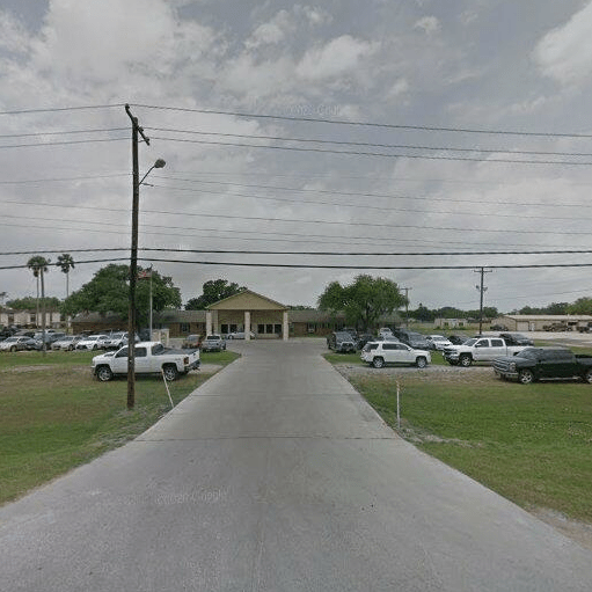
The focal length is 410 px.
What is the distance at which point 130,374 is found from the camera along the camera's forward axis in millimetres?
12868

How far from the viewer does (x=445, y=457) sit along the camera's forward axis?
7.43 metres

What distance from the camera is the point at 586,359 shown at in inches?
720

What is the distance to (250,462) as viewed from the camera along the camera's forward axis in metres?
6.94

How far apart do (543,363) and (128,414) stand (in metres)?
17.0

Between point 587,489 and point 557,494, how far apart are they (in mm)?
525

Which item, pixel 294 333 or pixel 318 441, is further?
pixel 294 333

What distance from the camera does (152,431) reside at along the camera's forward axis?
31.5 feet

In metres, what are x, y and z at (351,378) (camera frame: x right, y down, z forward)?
(2.67, 4.03, 19.73)

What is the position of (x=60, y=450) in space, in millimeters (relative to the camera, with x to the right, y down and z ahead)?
(-4748, 3140, 8177)

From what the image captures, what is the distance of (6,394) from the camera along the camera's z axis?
1586 cm

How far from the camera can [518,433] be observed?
939 cm

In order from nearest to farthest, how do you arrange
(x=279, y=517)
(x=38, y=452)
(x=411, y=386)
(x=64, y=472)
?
1. (x=279, y=517)
2. (x=64, y=472)
3. (x=38, y=452)
4. (x=411, y=386)

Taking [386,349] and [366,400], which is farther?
[386,349]

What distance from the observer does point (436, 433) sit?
31.0 ft

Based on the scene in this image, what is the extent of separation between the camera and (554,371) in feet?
59.4

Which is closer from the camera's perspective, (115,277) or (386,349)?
(386,349)

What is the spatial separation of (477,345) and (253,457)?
21.8m

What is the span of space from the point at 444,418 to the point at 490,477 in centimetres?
491

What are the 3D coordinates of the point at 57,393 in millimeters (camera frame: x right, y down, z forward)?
(-9277, 3842, 15872)

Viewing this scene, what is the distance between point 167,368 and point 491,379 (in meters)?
15.3

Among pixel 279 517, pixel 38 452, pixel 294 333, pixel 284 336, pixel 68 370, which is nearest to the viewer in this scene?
pixel 279 517

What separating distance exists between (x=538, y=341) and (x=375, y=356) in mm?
37838
